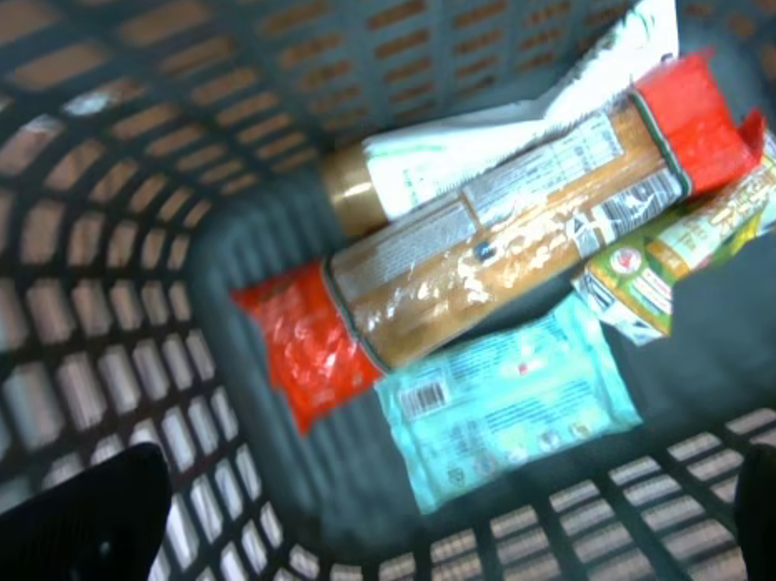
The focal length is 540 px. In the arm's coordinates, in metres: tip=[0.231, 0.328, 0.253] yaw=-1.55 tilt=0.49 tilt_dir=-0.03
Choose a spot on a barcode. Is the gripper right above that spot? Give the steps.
Barcode: pixel (425, 398)
Going straight down, the gripper lands at: (431, 353)
Gap right in the picture ≈ -0.004 m
Gap up in the picture ≈ -0.027 m
Picture right, in the arm's axes = (cos(yaw), sin(yaw)) = (cos(-1.55), sin(-1.55)) = (0.021, -1.000)
Picture up, in the arm's axes = (-sin(yaw), cos(yaw)) = (1.000, 0.021)
Move = gap right × picture right + gap up × picture up = -0.004 × (0.021, -1.000) + (-0.027) × (1.000, 0.021) = (-0.027, 0.003) m
Goal = tip + move = (0.231, 0.328) + (-0.027, 0.003) = (0.204, 0.331) m
Length of the move = √((-0.027)² + 0.003²) = 0.027 m
Lined up (within 0.02 m)? 0.027 ≥ 0.02, so no
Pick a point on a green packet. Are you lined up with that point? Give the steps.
Green packet: pixel (513, 397)
Going straight down, the gripper lands at: (431, 353)
Gap right in the picture ≈ 0.048 m
Gap up in the picture ≈ -0.025 m
Picture right, in the arm's axes = (cos(yaw), sin(yaw)) = (cos(-1.55), sin(-1.55)) = (0.021, -1.000)
Picture up, in the arm's axes = (-sin(yaw), cos(yaw)) = (1.000, 0.021)
Move = gap right × picture right + gap up × picture up = 0.048 × (0.021, -1.000) + (-0.025) × (1.000, 0.021) = (-0.024, -0.049) m
Goal = tip + move = (0.231, 0.328) + (-0.024, -0.049) = (0.207, 0.279) m
Length of the move = √((-0.024)² + (-0.049)²) = 0.055 m
Lined up (within 0.02 m)? 0.055 ≥ 0.02, so no
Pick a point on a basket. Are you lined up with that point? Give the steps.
Basket: pixel (132, 107)
Going straight down, the gripper lands at: (431, 353)
Gap right in the picture ≈ -0.107 m
Gap up in the picture ≈ 0.098 m
Picture right, in the arm's axes = (cos(yaw), sin(yaw)) = (cos(-1.55), sin(-1.55)) = (0.021, -1.000)
Picture up, in the arm's axes = (-sin(yaw), cos(yaw)) = (1.000, 0.021)
Move = gap right × picture right + gap up × picture up = -0.107 × (0.021, -1.000) + 0.098 × (1.000, 0.021) = (0.096, 0.109) m
Goal = tip + move = (0.231, 0.328) + (0.096, 0.109) = (0.327, 0.437) m
Length of the move = √(0.096² + 0.109²) = 0.145 m
Lined up (within 0.02 m)? 0.145 ≥ 0.02, so no
